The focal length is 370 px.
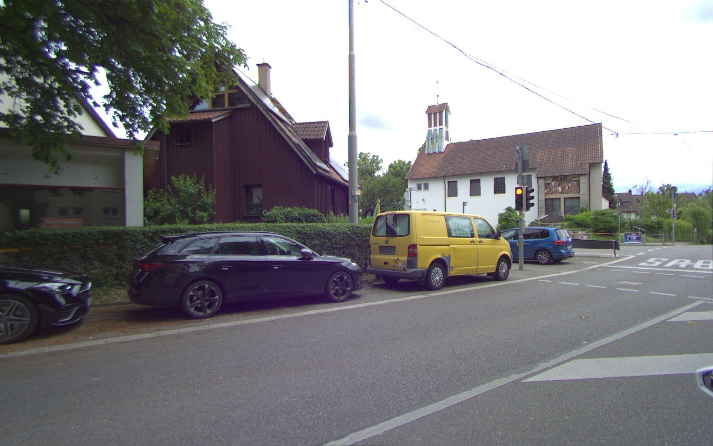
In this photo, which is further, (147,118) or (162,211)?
(162,211)

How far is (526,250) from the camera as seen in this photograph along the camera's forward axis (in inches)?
650

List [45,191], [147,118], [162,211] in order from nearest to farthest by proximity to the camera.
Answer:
1. [147,118]
2. [162,211]
3. [45,191]

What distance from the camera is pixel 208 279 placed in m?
6.25

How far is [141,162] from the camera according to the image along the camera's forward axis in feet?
45.3

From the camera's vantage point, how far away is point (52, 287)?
200 inches

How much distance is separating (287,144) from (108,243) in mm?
9467

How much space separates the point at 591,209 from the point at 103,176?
39.1 metres

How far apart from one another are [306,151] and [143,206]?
22.2ft

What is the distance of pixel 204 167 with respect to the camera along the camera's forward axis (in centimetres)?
1548

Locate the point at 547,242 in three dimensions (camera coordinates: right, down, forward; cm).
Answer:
(818, 69, 1586)

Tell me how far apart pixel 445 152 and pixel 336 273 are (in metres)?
52.6

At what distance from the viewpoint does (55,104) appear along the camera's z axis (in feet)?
26.0

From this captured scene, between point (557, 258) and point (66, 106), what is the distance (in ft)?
60.2

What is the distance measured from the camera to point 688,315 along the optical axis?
6251mm

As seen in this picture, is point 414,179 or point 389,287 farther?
point 414,179

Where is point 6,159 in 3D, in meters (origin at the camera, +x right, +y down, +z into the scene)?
(-10.41, -1.88, 10.80)

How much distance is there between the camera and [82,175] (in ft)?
38.7

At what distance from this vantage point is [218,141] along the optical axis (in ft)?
52.1

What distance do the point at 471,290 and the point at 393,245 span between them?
2.12 metres

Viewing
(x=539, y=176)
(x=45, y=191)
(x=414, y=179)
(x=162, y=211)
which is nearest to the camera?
(x=162, y=211)

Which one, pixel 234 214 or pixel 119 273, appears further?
pixel 234 214

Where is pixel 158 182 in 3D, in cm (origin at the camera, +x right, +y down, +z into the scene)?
(-872, -181, 1587)
